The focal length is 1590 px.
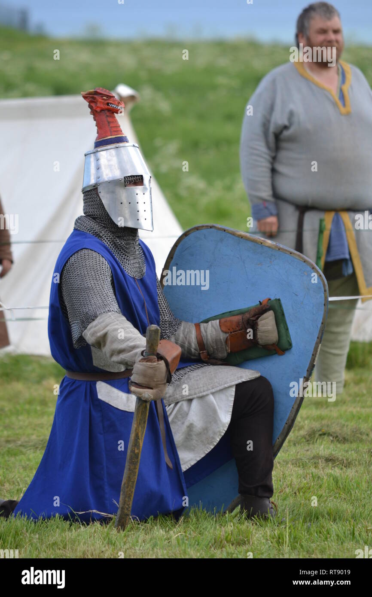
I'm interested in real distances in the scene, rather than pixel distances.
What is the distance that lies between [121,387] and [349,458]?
5.82 ft

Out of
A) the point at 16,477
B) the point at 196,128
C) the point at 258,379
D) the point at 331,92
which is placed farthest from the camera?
the point at 196,128

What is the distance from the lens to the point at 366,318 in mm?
12758

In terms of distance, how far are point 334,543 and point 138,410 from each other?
0.78 metres

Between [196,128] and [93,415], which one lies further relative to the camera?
[196,128]

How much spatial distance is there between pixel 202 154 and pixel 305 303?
79.2ft

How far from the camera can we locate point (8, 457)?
782cm

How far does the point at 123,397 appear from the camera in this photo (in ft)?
18.9

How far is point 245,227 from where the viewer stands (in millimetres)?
21641

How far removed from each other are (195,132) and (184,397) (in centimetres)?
2538

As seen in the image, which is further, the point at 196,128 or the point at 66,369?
the point at 196,128

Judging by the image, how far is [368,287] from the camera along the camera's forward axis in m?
9.52

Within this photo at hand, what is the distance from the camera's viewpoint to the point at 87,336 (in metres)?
5.28

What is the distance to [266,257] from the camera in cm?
606

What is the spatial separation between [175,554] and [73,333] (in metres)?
0.92

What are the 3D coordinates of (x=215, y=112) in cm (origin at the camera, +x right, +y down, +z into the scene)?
(61, -381, 3253)

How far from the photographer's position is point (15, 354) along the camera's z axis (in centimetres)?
1196

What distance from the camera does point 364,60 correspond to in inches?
1313

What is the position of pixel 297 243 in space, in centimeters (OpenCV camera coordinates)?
(67, -33, 945)

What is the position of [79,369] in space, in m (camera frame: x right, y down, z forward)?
(-0.40, 0.26, 5.88)

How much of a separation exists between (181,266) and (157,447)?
40.1 inches
